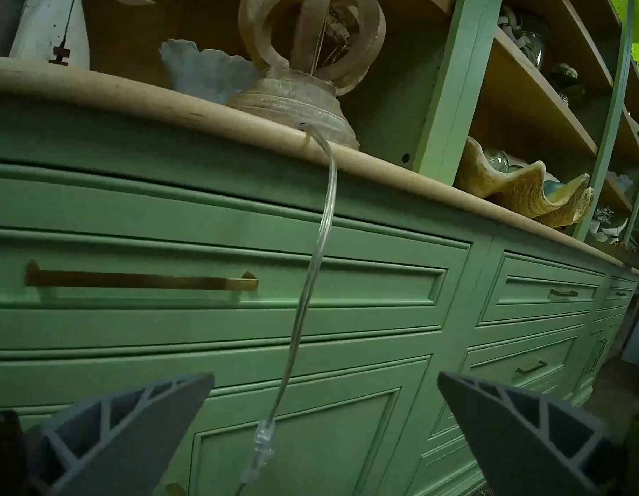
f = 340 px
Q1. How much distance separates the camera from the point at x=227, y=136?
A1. Approximately 0.231 meters.

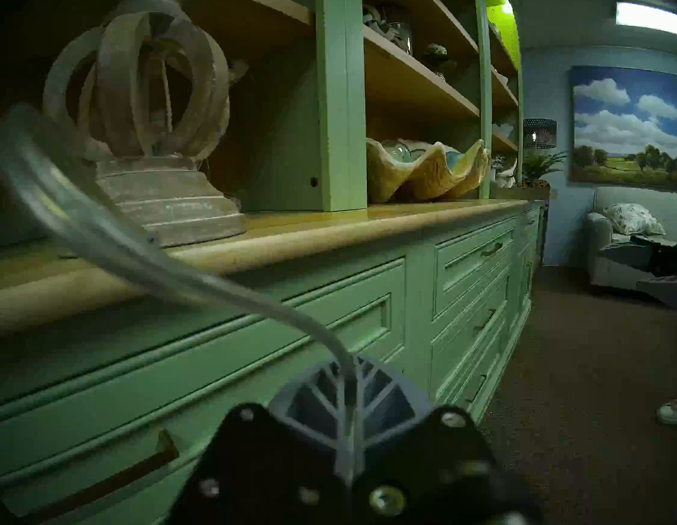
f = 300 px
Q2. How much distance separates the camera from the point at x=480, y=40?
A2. Approximately 1.025 meters.

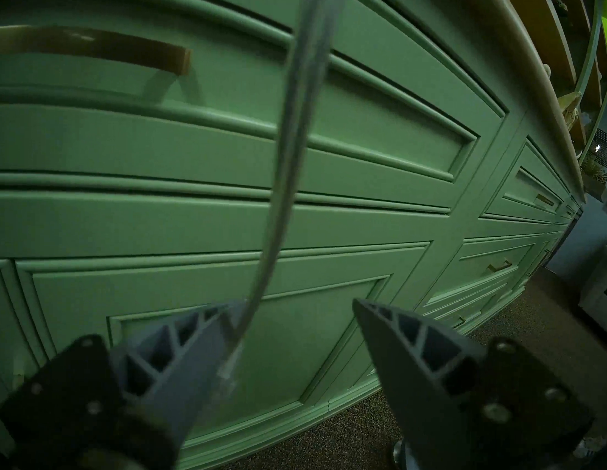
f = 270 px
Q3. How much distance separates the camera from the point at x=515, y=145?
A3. Approximately 0.321 meters.

